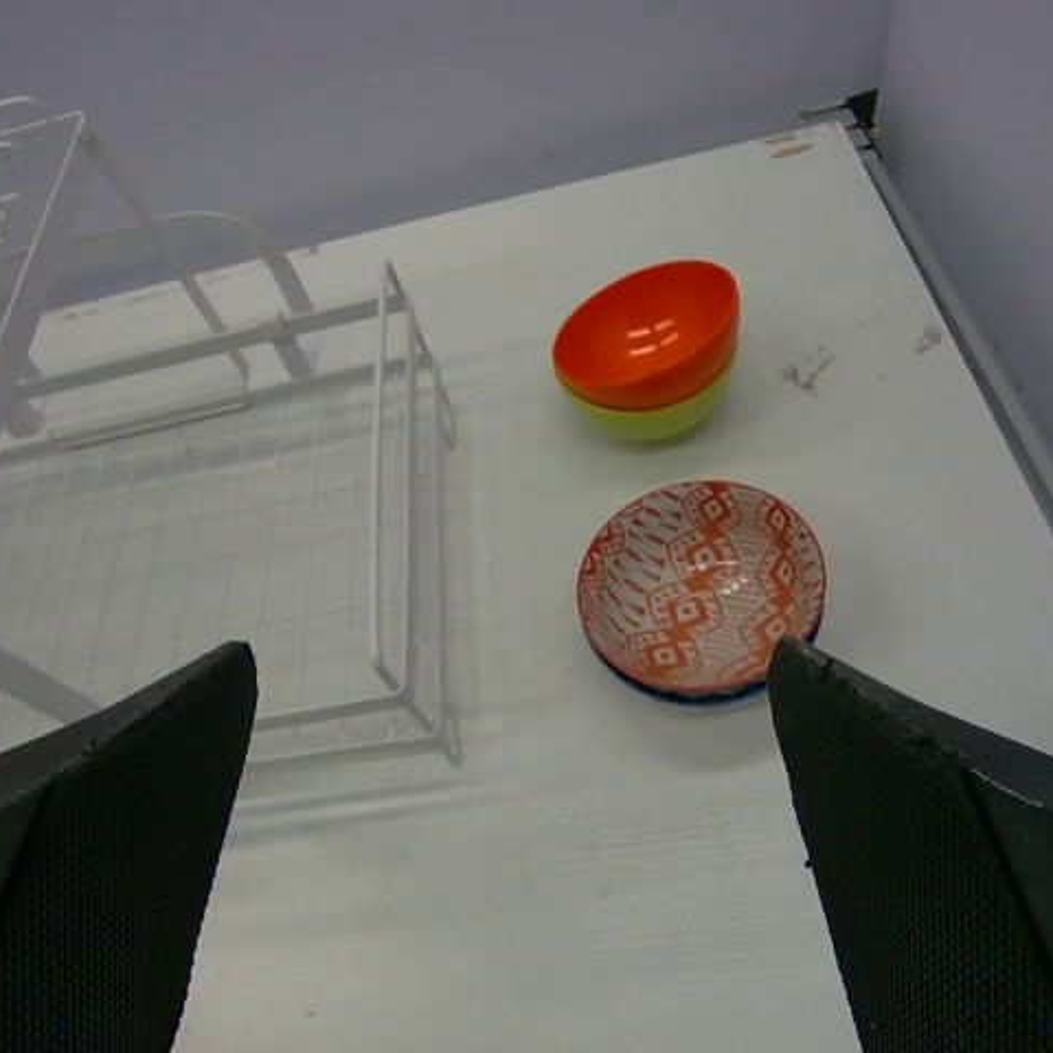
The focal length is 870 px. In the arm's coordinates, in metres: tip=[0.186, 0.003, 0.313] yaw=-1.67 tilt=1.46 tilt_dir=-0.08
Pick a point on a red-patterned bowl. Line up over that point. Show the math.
Red-patterned bowl: at (705, 571)
Going straight down, the gripper lands at: (663, 932)
Error right in the image: about 0.041 m
Error up in the image: about 0.174 m
Image right, in the arm's axes = (cos(yaw), sin(yaw)) = (cos(-1.67), sin(-1.67)) = (-0.099, -0.995)
Image up, in the arm's axes = (-sin(yaw), cos(yaw)) = (0.995, -0.099)
Move = error right * image right + error up * image up = 0.041 * (-0.099, -0.995) + 0.174 * (0.995, -0.099) = (0.169, -0.058) m
New position = tip + move = (0.186, 0.003) + (0.169, -0.058) = (0.355, -0.055) m
Length of the move = sqrt(0.169^2 + (-0.058)^2) = 0.179 m
Lined up before moving (within 0.02 m)? 0.179 >= 0.02, so no
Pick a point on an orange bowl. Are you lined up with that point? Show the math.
Orange bowl: at (650, 338)
Going straight down, the gripper lands at: (663, 932)
Error right in the image: about 0.027 m
Error up in the image: about 0.332 m
Image right, in the arm's axes = (cos(yaw), sin(yaw)) = (cos(-1.67), sin(-1.67)) = (-0.099, -0.995)
Image up, in the arm's axes = (-sin(yaw), cos(yaw)) = (0.995, -0.099)
Move = error right * image right + error up * image up = 0.027 * (-0.099, -0.995) + 0.332 * (0.995, -0.099) = (0.328, -0.060) m
New position = tip + move = (0.186, 0.003) + (0.328, -0.060) = (0.514, -0.057) m
Length of the move = sqrt(0.328^2 + (-0.060)^2) = 0.333 m
Lined up (within 0.02 m)? 0.333 >= 0.02, so no
